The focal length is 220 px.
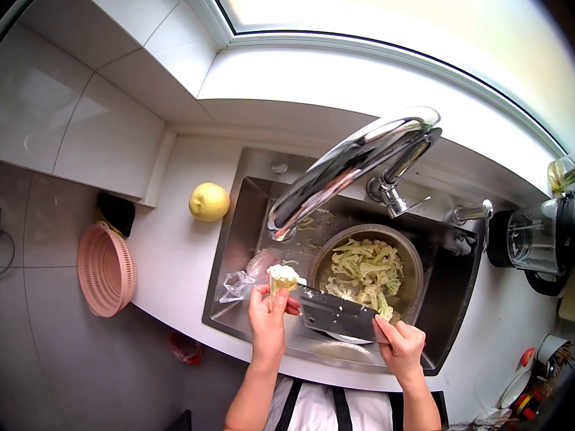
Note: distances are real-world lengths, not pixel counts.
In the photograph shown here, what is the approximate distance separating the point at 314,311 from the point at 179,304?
1.376 ft

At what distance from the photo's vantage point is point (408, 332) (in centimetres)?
29.3

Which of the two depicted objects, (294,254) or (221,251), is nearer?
(221,251)

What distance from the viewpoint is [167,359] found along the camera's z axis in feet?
3.259

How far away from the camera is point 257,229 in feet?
2.300

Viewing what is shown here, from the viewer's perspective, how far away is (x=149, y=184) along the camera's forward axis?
1.669 feet

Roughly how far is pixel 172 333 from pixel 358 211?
113.7cm

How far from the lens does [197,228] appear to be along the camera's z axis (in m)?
0.513

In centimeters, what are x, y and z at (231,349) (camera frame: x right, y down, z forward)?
(-13.4, 34.1, 47.4)

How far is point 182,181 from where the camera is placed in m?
0.534

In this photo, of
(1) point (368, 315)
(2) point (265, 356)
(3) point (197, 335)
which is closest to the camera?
(2) point (265, 356)

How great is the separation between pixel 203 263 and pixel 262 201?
278 millimetres

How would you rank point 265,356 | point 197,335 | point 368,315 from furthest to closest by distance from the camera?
point 197,335 > point 368,315 > point 265,356

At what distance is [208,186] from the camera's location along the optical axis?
0.458m

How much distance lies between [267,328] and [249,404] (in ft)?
0.542

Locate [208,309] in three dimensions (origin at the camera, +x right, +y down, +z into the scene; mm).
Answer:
(-190, 235, 486)

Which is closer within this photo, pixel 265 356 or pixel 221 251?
pixel 265 356

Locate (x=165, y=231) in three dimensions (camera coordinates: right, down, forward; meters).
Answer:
(-0.334, 0.045, 0.540)

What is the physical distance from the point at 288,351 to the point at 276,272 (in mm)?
243

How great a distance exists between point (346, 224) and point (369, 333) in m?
0.394

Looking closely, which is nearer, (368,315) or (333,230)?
(368,315)

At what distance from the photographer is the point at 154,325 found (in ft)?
2.944

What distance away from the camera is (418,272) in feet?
1.705
